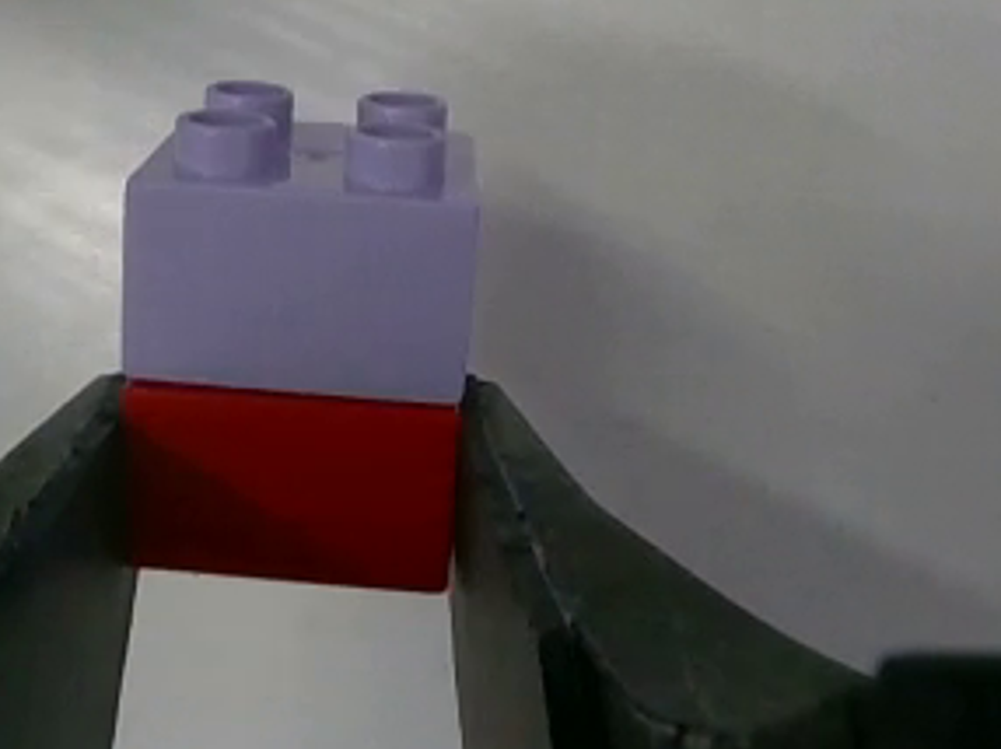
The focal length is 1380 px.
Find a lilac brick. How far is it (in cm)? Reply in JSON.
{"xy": [309, 274], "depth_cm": 12.8}
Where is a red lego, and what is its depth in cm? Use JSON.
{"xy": [327, 491], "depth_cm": 13.2}
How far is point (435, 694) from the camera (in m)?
0.20
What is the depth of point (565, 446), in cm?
19.4
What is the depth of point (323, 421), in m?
0.13
